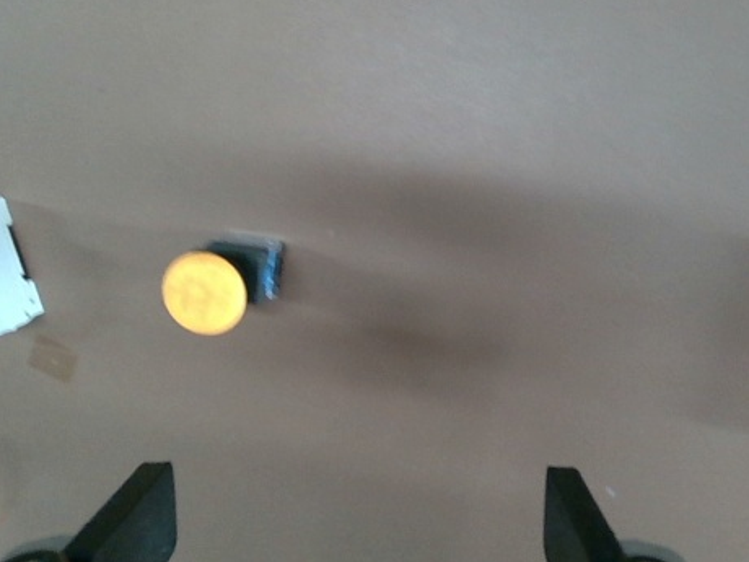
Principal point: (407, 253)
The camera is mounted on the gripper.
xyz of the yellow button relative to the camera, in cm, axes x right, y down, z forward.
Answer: (-9.5, 1.6, 29.2)
